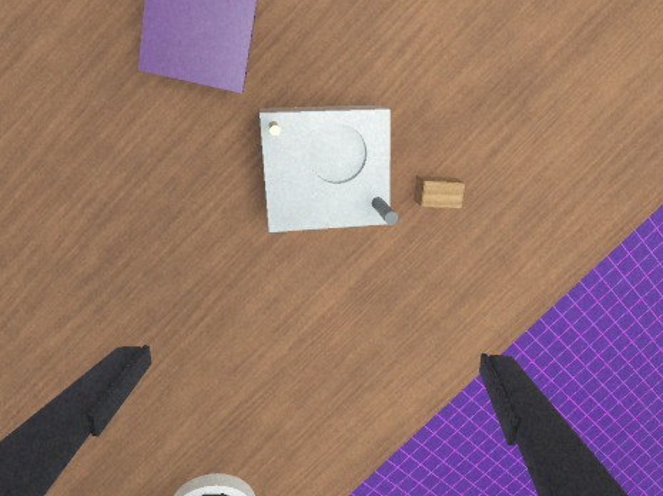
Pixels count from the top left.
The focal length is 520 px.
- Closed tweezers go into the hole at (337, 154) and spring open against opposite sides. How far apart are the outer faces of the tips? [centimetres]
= 4.8
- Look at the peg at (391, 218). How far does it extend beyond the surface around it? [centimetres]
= 4.7
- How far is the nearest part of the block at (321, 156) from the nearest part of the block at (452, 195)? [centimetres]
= 3.4
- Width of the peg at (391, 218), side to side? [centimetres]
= 1.0
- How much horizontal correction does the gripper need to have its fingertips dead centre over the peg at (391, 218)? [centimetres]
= 9.0
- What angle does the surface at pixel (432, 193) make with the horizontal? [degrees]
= 1
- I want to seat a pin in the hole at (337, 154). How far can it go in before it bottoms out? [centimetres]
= 0.9
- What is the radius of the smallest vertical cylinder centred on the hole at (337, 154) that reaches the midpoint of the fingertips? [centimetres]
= 4.9
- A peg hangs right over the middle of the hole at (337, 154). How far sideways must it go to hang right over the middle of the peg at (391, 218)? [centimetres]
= 5.3
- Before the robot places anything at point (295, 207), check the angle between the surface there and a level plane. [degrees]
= 0
